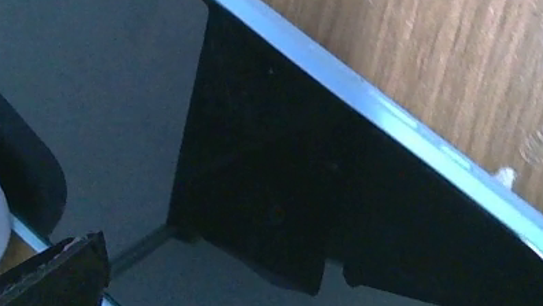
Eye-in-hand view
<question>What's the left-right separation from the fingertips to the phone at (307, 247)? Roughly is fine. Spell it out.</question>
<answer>one centimetre to the left</answer>
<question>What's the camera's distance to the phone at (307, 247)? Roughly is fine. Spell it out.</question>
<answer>eleven centimetres</answer>
